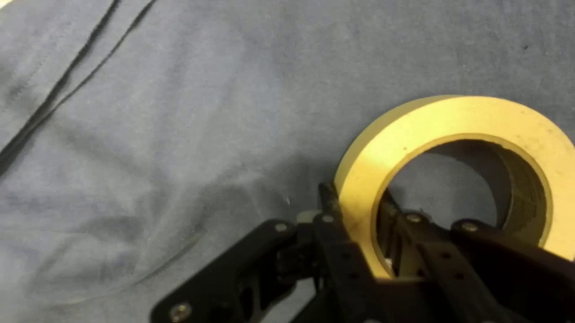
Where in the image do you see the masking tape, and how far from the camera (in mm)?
(471, 116), 131 mm

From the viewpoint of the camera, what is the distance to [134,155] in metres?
0.18

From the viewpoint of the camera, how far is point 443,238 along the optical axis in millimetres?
113

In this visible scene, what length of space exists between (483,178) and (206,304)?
5.99 inches

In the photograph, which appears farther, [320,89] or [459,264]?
[320,89]

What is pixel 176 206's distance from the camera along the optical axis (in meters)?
0.19

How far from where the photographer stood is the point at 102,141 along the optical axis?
0.597 ft

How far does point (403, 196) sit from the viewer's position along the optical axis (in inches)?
7.17

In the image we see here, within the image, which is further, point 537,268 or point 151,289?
point 151,289

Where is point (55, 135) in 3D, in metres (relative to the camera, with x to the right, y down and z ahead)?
(-0.129, -0.015, 0.182)

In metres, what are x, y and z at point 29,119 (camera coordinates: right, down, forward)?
(-0.137, -0.023, 0.175)

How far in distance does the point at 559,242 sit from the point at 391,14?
129 millimetres

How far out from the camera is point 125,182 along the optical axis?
18.7cm

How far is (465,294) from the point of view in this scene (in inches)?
3.13

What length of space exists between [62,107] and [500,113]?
212mm

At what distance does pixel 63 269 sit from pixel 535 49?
0.29 m

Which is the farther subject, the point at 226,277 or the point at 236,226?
the point at 236,226

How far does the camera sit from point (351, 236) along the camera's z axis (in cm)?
14.6
